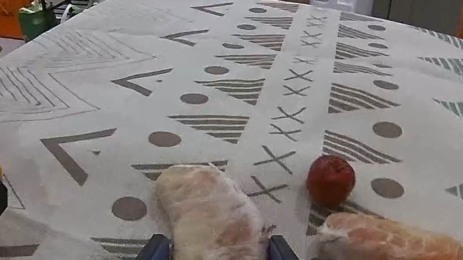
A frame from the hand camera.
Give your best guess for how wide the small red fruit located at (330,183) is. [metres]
0.022 m wide.
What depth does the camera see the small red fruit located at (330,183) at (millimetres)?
Around 181 mm.
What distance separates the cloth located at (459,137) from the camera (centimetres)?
Its depth is about 22.1 cm.
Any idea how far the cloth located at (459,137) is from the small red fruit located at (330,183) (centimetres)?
Roughly 11.2 cm in a straight line.
